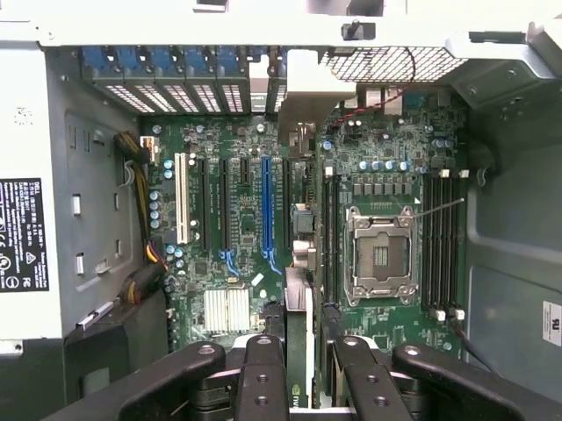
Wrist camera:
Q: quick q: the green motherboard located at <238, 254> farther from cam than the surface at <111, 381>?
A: Yes.
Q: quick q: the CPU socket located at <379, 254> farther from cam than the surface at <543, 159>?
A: Yes.
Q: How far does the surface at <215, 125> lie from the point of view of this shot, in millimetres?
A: 335 millimetres.
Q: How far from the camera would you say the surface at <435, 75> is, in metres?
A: 0.29 metres.
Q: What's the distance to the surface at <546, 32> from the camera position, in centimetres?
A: 20 centimetres.
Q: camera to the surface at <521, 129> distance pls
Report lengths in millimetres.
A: 283 millimetres.
